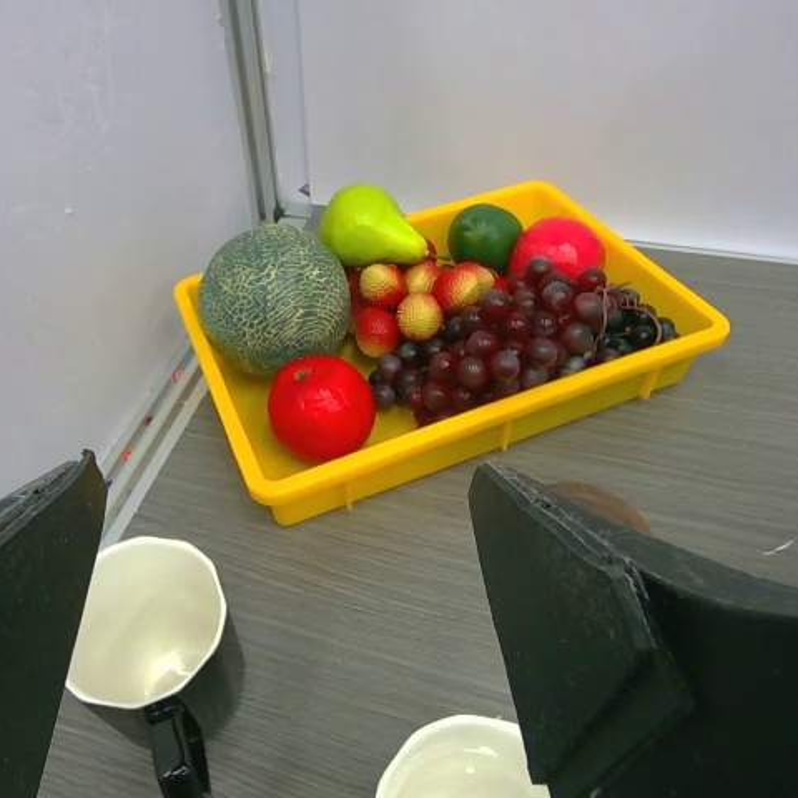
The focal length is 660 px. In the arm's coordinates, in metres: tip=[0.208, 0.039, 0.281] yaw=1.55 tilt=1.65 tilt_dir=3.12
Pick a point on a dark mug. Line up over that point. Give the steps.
Dark mug: at (155, 627)
Going straight down, the gripper lands at: (338, 792)
Gap right in the image ≈ -0.100 m
Gap up in the image ≈ 0.076 m
Image right, in the arm's axes = (cos(yaw), sin(yaw)) = (cos(1.55), sin(1.55)) = (0.021, 1.000)
Image up, in the arm's axes = (-sin(yaw), cos(yaw)) = (-1.000, 0.021)
Move = gap right × image right + gap up × image up = -0.100 × (0.021, 1.000) + 0.076 × (-1.000, 0.021) = (-0.078, -0.098) m
Goal = tip + move = (0.208, 0.039) + (-0.078, -0.098) = (0.130, -0.059) m
Distance to move = √((-0.078)² + (-0.098)²) = 0.125 m
Lined up to begin with (within 0.02 m)? 0.125 ≥ 0.02, so no
